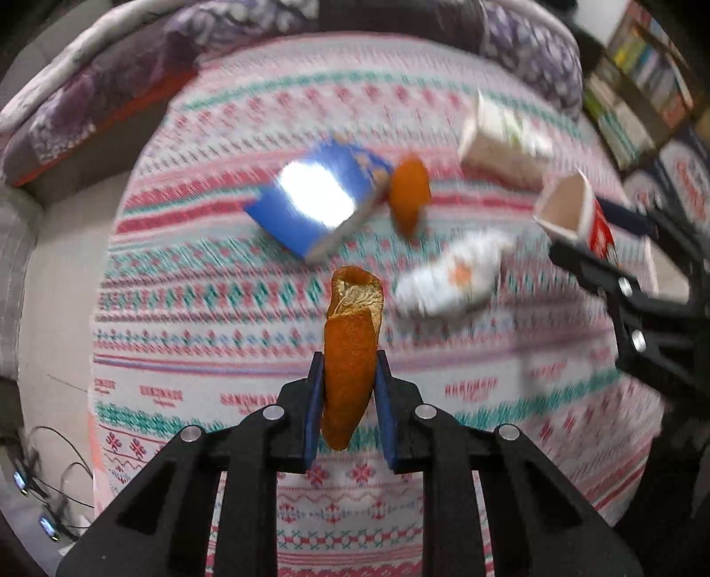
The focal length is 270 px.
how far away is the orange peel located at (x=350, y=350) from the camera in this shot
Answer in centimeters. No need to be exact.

11 centimeters

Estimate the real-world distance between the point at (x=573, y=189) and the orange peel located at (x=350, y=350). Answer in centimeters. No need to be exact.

15 centimeters

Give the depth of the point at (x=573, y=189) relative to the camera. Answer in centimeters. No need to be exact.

10 centimeters

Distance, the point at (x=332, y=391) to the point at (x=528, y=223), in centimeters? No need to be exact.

21 centimeters

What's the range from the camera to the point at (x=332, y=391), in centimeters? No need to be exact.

11 centimeters

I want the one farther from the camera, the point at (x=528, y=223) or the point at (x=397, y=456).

the point at (x=528, y=223)

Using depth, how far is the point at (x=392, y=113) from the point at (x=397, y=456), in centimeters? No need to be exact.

26 centimeters

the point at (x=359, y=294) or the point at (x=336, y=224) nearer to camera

the point at (x=359, y=294)

